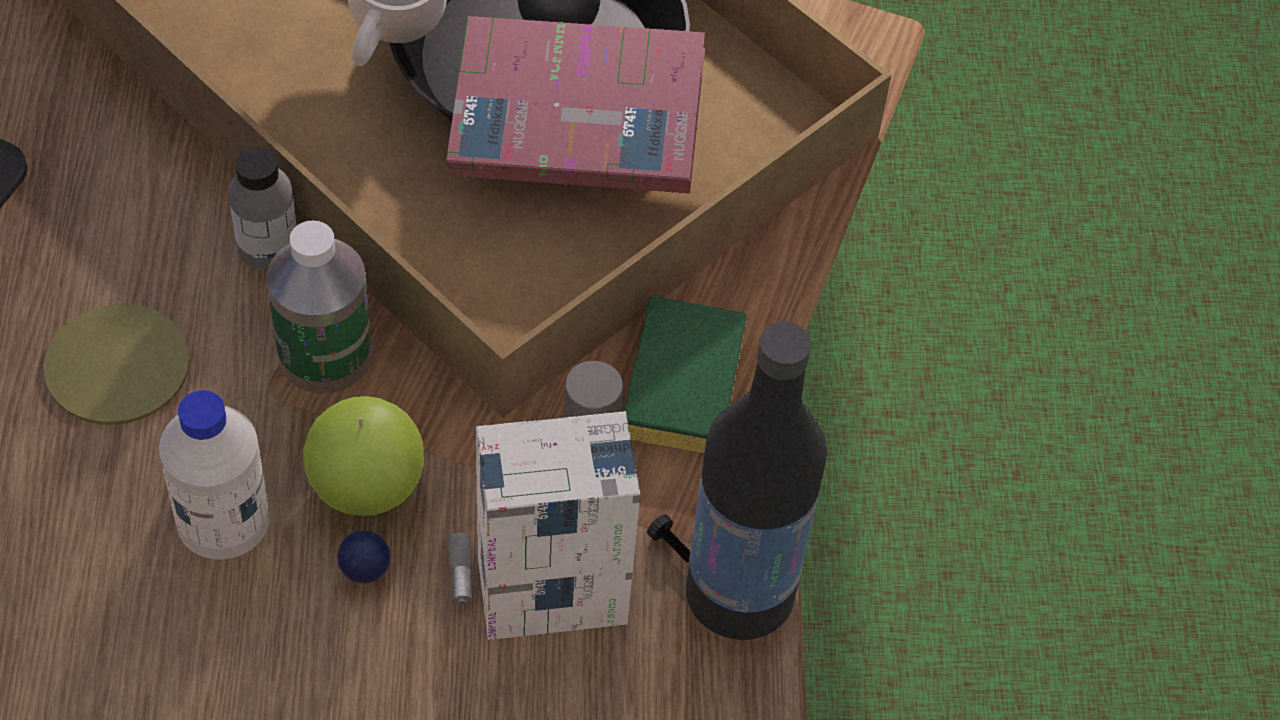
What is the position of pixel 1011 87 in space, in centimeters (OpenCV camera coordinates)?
(48.1, -35.3, 292.4)

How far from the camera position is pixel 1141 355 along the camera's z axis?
8.835ft

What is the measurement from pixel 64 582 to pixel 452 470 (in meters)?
0.277

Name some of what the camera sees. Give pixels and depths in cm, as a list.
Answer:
- bottle (214, 477): 147.5 cm
- box (556, 523): 141.6 cm

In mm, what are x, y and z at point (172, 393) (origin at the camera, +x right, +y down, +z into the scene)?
(-337, 24, 1627)

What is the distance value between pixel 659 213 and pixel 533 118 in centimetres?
12.6

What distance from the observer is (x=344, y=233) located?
1.661 m

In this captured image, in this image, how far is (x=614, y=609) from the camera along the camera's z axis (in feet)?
4.996

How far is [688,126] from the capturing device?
1.691 m

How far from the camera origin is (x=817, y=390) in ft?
8.665

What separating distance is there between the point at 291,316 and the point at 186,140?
0.269 metres

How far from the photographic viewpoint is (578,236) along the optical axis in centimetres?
172.7

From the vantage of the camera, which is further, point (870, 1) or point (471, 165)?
point (870, 1)

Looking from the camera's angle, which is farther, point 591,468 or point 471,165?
point 471,165

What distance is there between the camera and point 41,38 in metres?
1.816

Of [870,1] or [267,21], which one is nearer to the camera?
[267,21]

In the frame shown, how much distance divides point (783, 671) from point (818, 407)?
111.4cm

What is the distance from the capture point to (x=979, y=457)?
102.35 inches
